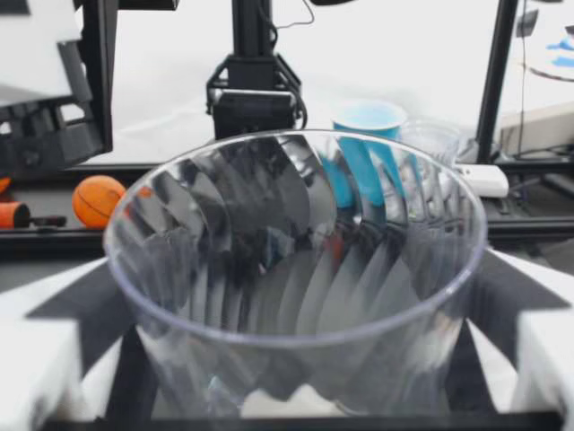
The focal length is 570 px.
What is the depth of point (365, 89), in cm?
85.6
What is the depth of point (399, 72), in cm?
82.7
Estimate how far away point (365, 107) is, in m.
0.717
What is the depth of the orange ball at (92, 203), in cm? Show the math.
True size ≈ 6.1 cm
Edge pixels: (82, 222), (108, 176)
Apparent size = √((108 - 82)² + (222 - 176)²) = 53 px
Depth = focal length × true size / apparent size = 570 × 6.1 / 53 = 65.6 cm
